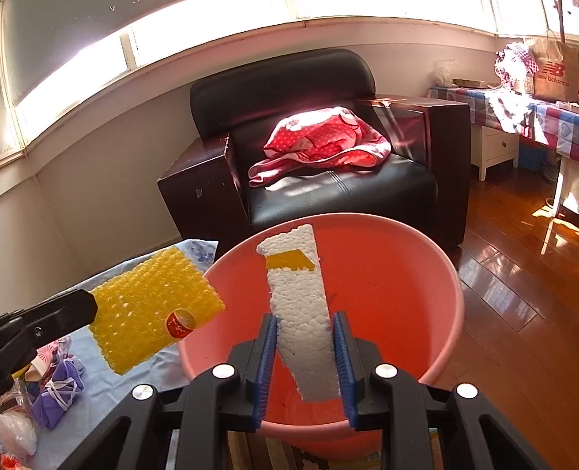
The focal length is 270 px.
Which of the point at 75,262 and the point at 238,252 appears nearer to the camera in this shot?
the point at 238,252

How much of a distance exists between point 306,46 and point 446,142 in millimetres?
849

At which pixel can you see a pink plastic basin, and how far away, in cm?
(435, 277), 19.4 cm

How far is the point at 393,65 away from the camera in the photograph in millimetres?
1251

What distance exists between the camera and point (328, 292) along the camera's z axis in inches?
13.33

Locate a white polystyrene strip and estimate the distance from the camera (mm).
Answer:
[298,304], 126 mm

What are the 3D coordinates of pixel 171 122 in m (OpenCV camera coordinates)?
(-0.568, -0.542, 1.135)

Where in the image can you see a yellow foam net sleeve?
(157, 308)

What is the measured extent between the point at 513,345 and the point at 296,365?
0.774 metres

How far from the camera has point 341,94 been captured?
105.6 cm

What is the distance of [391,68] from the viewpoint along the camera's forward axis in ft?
4.130

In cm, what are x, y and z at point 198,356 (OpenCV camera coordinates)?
(-7.1, 9.3, 18.7)

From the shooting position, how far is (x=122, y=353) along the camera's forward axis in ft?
0.372

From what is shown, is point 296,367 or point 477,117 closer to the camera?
point 296,367

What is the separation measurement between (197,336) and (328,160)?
0.731m

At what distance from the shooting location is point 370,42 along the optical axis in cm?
112.9

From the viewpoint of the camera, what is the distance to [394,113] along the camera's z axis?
2.616ft

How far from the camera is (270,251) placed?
0.155 metres

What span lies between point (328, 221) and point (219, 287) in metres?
0.131

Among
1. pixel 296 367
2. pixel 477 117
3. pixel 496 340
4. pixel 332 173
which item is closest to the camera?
pixel 296 367
